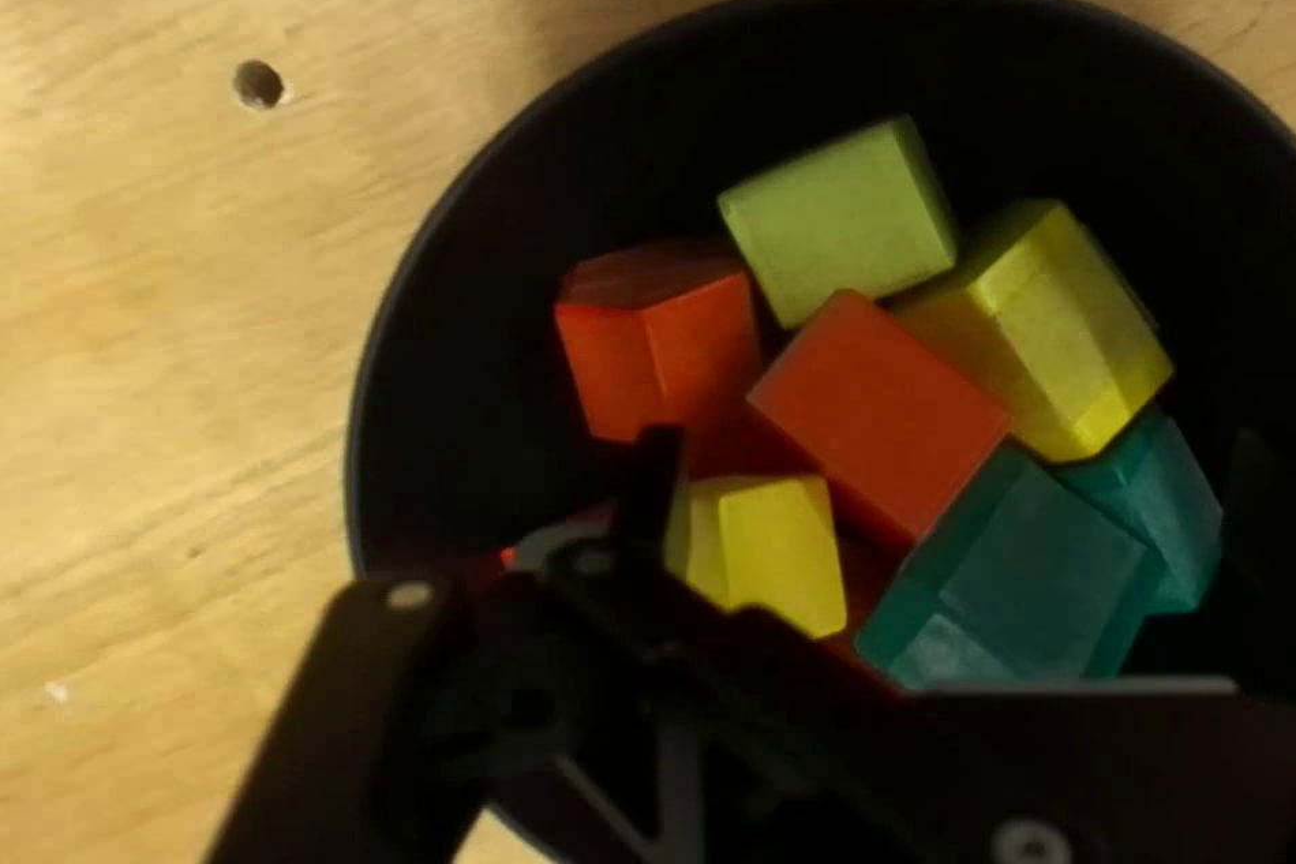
Along the viewing direction, how far away is the red block located at 881,412 (mm)? No need to be exact.
168
What does the red block located at 881,412 measure across (mm)? No need to be exact.
38
